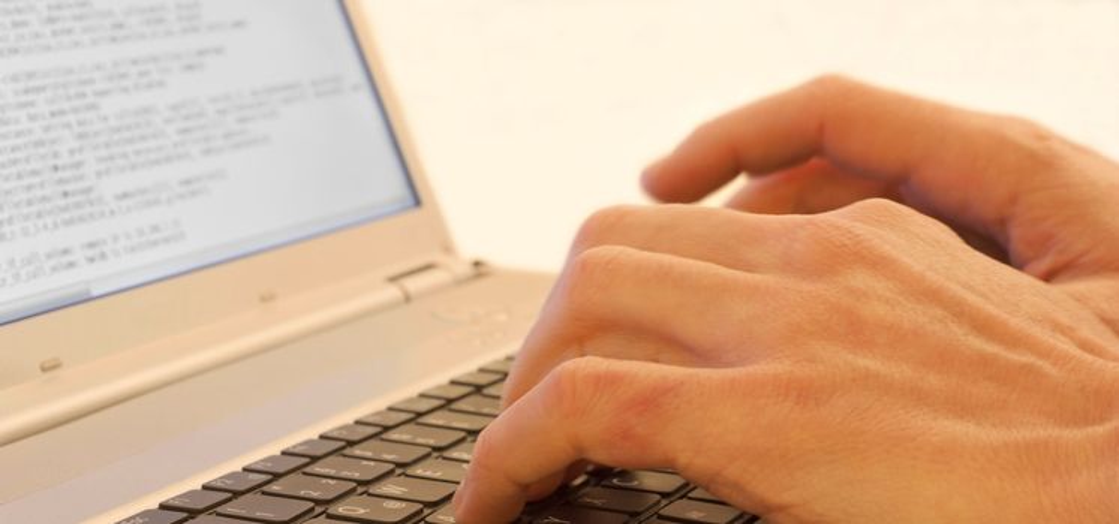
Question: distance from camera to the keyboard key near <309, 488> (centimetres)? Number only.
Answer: 34.8

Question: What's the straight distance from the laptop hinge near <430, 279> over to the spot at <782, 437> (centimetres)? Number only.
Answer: 18.6

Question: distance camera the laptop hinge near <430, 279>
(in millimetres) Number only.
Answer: 485

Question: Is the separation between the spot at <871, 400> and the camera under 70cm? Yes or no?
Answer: yes

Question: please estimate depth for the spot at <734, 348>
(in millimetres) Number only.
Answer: 329

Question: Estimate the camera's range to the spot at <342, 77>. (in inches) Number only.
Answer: 18.9

